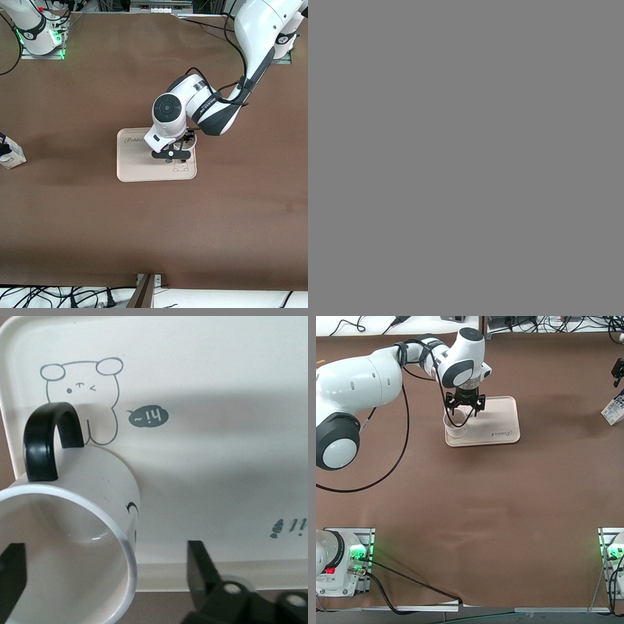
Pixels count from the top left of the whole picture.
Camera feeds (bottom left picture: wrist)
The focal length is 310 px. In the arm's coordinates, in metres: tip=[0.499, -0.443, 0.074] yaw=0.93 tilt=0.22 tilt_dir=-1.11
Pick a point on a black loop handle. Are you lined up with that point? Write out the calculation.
Black loop handle: pixel (38, 445)
Going straight down, the gripper lands at: (123, 486)
Error right in the picture ≈ -0.036 m
Error up in the picture ≈ 0.055 m
Picture right, in the arm's axes = (cos(yaw), sin(yaw)) = (cos(0.93), sin(0.93)) = (0.598, 0.802)
Picture up, in the arm's axes = (-sin(yaw), cos(yaw)) = (-0.802, 0.598)
Move = error right · picture right + error up · picture up = -0.036 · (0.598, 0.802) + 0.055 · (-0.802, 0.598) = (-0.066, 0.004) m
Target = tip + move = (0.499, -0.443) + (-0.066, 0.004) = (0.433, -0.439) m
Distance to move = √((-0.066)² + 0.004²) = 0.066 m
Lined up (within 0.02 m)? 0.066 ≥ 0.02, so no
